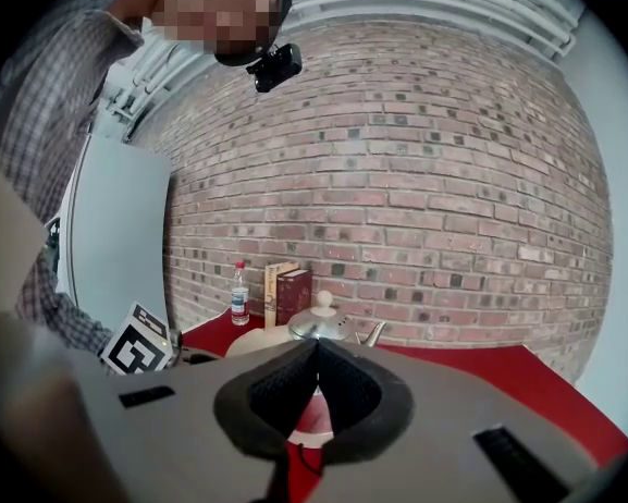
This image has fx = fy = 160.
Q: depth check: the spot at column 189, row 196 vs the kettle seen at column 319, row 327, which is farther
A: spot at column 189, row 196
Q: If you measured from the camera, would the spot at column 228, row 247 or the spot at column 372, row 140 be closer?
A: spot at column 372, row 140
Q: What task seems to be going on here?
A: Someone seems to be using a gripper to reach toward the things on the red surface.
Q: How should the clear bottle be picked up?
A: Grip its sides gently and keep it upright.
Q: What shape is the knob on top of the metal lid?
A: The knob is rounded, like a small ball.
